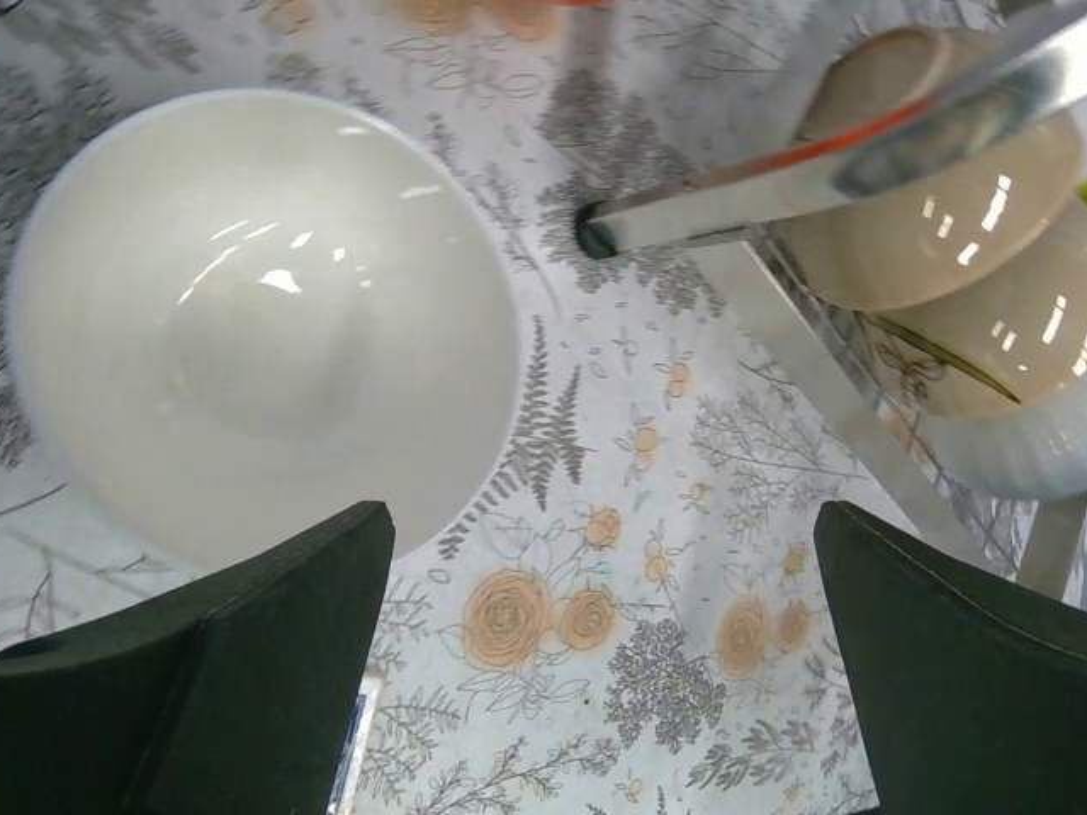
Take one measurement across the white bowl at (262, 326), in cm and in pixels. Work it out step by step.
True size ≈ 11.4 cm
Opposite edges: (9, 346), (513, 305)
Size in the image = sqrt((513 - 9)^2 + (346 - 305)^2) = 506 px
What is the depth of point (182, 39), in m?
0.209
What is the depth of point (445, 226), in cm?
20.4
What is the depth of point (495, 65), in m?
0.272
